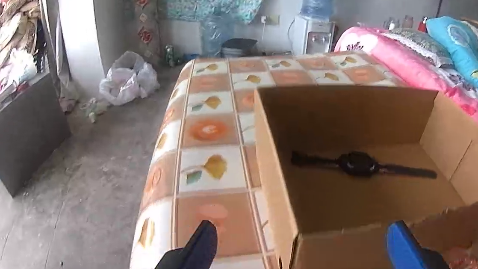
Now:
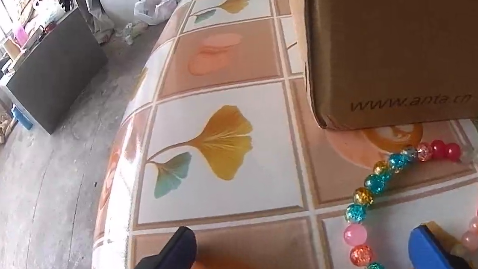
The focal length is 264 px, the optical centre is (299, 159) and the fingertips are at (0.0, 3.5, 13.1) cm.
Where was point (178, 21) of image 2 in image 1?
[170, 173]
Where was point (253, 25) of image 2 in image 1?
[234, 198]
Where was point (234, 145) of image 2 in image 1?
out of view
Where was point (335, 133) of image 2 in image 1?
out of view
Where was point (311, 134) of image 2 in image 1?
out of view
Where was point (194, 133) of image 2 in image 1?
out of view
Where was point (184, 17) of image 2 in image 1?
[175, 171]
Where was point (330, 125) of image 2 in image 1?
out of view
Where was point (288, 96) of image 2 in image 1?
[267, 268]
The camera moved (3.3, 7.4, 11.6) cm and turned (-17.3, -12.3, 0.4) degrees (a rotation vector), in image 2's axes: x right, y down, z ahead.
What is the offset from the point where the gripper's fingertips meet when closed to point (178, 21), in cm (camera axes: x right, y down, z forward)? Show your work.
Match in image 1: (170, 173)
Lens distortion: too large to triangulate
Depth: about 25.1 cm
Right of the camera: about -13.9 cm
Down from the camera: about -16.0 cm
Offset = (right, down, depth) - fingertips = (-13.9, -16.0, 25.1) - (0.0, 3.5, 13.1) = (-13.9, -19.5, 12.0) cm
Between the fingers? no
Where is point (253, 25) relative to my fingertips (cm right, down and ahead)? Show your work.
Match in image 1: (234, 198)
Lens distortion: too large to triangulate
Depth: about 22.3 cm
Right of the camera: about -4.3 cm
Down from the camera: about -12.6 cm
Offset = (right, down, depth) - fingertips = (-4.3, -12.6, 22.3) - (0.0, 3.5, 13.1) = (-4.3, -16.1, 9.2) cm
Between the fingers? no
